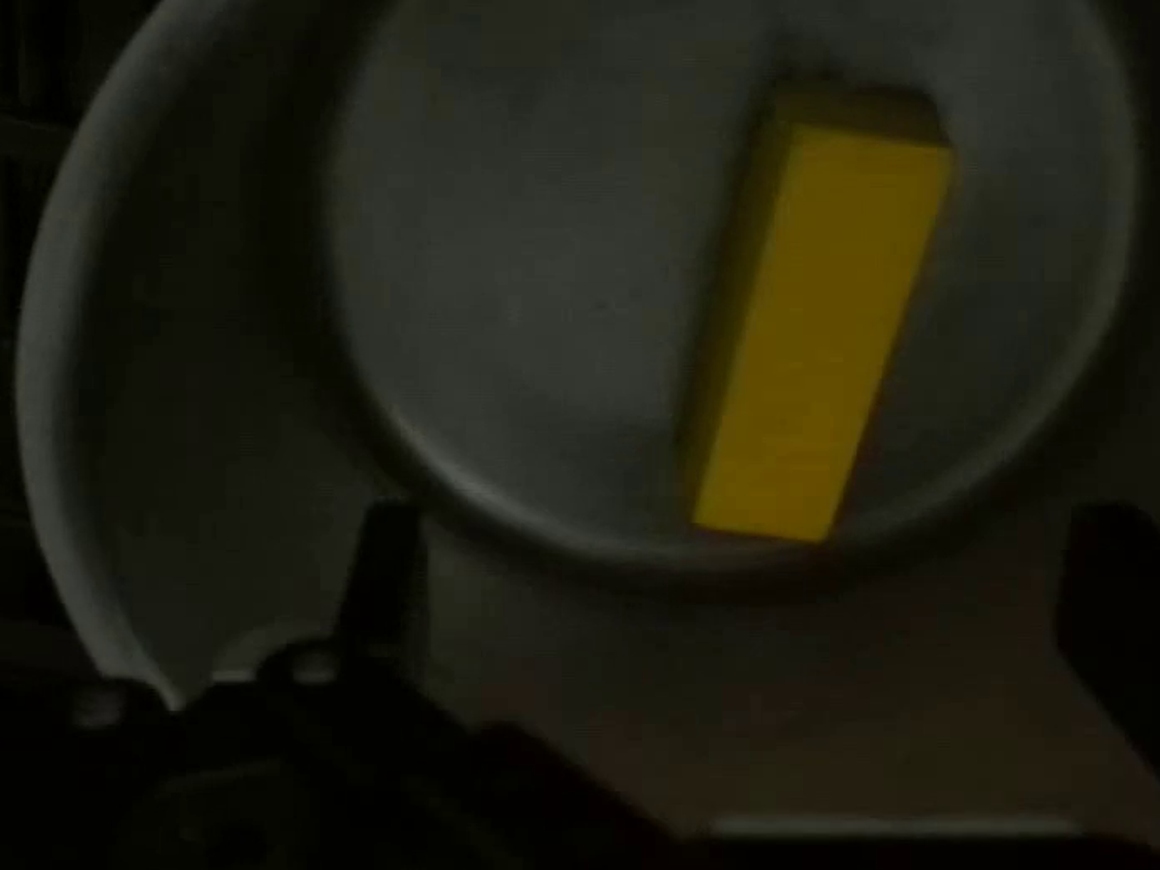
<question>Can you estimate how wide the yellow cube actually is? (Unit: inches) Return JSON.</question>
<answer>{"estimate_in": 1.4}</answer>
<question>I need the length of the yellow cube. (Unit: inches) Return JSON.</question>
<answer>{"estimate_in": 3.3}</answer>
